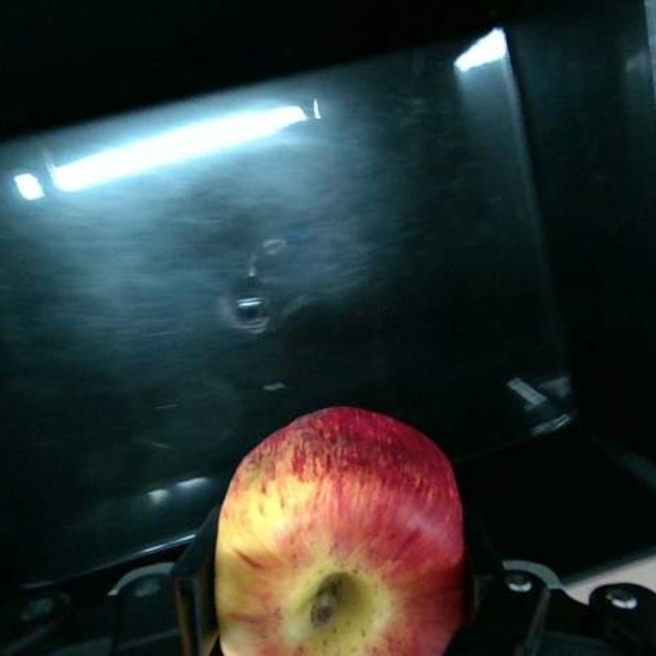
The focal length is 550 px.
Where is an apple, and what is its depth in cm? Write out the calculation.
Position in the image: (341, 544)
Edge pixels: (218, 531), (462, 531)
Size in pixels = 462 - 218 = 244 px
Physical size ≈ 5.8 cm
Depth = focal length · physical size / size in pixels = 550 · 5.8 / 244 = 13.1 cm
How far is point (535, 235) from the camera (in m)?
0.28
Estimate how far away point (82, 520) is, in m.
0.27
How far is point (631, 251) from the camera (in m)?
0.21
